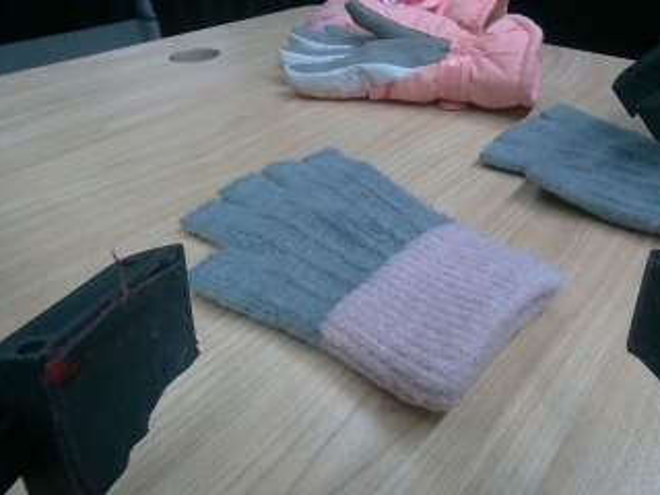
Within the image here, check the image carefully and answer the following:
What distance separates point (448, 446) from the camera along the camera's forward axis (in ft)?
0.422

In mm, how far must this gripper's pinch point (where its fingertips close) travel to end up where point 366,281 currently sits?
52

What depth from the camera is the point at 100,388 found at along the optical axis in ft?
0.218

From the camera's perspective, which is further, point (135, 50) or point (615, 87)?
point (135, 50)

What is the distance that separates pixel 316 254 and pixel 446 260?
5.3cm

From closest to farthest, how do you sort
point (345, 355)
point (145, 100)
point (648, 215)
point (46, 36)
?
1. point (345, 355)
2. point (648, 215)
3. point (145, 100)
4. point (46, 36)

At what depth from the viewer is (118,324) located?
0.070 meters

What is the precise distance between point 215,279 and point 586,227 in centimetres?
17.0

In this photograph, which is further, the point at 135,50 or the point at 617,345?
the point at 135,50

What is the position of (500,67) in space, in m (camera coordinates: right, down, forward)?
(0.113, -0.120, 0.288)

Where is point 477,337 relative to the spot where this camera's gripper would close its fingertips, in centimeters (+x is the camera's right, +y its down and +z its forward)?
(2.5, 2.0, 2.0)

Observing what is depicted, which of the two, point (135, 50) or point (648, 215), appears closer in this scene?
point (648, 215)

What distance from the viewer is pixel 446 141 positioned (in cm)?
28.3

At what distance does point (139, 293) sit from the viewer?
0.244 ft

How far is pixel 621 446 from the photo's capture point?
123 millimetres

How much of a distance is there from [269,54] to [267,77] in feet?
0.222

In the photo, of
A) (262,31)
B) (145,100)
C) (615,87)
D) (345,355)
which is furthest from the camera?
(262,31)

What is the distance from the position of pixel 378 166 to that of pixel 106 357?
8.42 inches

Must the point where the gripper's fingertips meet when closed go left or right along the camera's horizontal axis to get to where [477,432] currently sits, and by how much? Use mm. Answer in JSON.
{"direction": "right", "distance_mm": 25}

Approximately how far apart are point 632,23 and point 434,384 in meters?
0.518

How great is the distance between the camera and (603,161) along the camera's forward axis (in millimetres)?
230

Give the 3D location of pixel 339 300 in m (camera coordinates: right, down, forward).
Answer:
(0.004, 0.019, 0.159)

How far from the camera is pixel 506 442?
5.02 inches

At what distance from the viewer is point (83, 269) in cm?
20.5

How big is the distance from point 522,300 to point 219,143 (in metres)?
0.220

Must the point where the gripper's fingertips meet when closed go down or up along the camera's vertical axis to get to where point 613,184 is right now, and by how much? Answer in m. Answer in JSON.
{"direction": "up", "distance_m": 0.040}

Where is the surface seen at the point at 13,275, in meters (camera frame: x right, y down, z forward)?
(-0.136, 0.012, 0.204)
